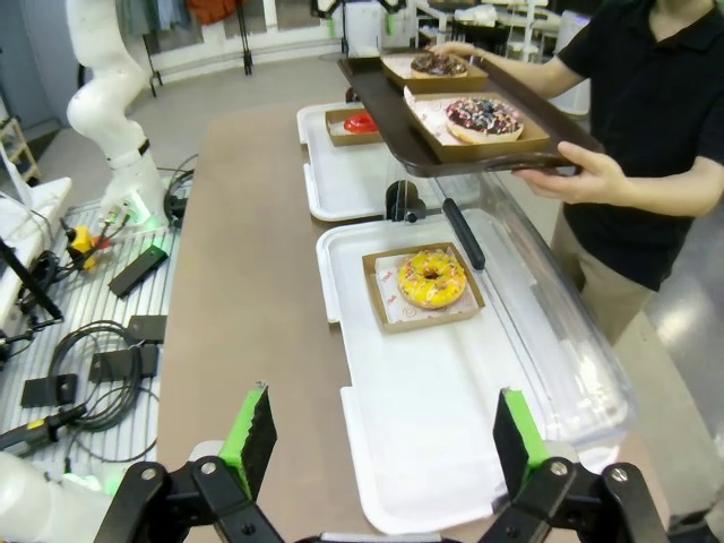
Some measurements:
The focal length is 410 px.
If you stretched a string from the spot at (173, 146) straight to the spot at (163, 78), how long would it be? No need to be exact. Reply in plain English.
1666 mm
the spot at (561, 300) further than 680 mm from cam
True or false?
False
What's the camera depth reading for the spot at (224, 28)? No need to be exact. Reply in plain English.
Close to 3390 mm.
Calculate the distance from the spot at (148, 309) to the spot at (224, 28). No need to be exact. Reply in plain English.
Around 3787 mm, point to point.
Depth of the spot at (629, 416) from the viewer? No need to be exact. Reply in plain English.
293 mm, roughly.
Which has the lower depth value, the spot at (148, 309) or the spot at (173, 146)? Reply in plain English.
It's the spot at (148, 309).
Tell me the distance from the viewpoint to the spot at (163, 78). No need to be exact. Reply in plain English.
The camera is 3573 mm from the spot at (163, 78).
Along the viewing direction, how far away is the spot at (451, 184)? No need to be exact. Reply in plain English.
753 mm or so.
